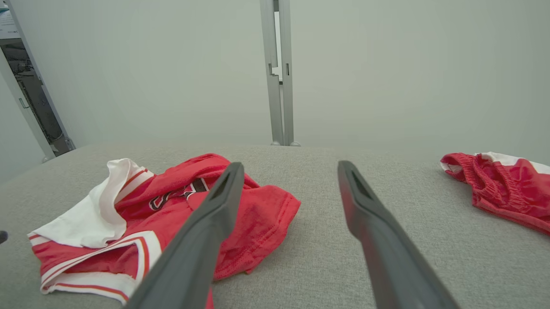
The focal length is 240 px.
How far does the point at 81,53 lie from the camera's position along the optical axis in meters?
0.852

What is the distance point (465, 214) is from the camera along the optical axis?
28.3 cm

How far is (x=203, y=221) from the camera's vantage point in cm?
7.9

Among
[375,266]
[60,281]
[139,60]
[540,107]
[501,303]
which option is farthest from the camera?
[139,60]

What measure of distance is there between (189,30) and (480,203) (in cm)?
81.9

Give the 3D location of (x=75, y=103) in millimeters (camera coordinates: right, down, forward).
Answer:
(-825, -211, 967)

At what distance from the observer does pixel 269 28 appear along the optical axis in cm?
67.5

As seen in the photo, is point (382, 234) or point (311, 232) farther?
point (311, 232)

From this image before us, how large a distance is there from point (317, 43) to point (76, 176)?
2.122 ft

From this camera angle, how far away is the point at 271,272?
0.770 feet

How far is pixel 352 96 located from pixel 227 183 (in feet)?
2.241

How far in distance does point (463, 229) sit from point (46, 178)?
68.0 centimetres

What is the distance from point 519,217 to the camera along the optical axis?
0.257 meters

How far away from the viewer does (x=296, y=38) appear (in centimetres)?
67.0

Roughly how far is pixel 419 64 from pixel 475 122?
9.63 inches

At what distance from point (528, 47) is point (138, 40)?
3.721ft

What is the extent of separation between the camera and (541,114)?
0.603 metres

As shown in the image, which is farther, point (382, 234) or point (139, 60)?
point (139, 60)

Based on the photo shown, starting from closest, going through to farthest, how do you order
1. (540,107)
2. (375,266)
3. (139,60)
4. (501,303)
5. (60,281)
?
(375,266), (501,303), (60,281), (540,107), (139,60)

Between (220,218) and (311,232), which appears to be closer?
(220,218)

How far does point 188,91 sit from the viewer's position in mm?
823

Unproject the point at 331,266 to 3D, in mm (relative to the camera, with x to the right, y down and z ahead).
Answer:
(57, 112, 235)

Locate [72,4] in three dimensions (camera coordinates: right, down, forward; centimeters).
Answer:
(-68.5, -51.0, 76.8)
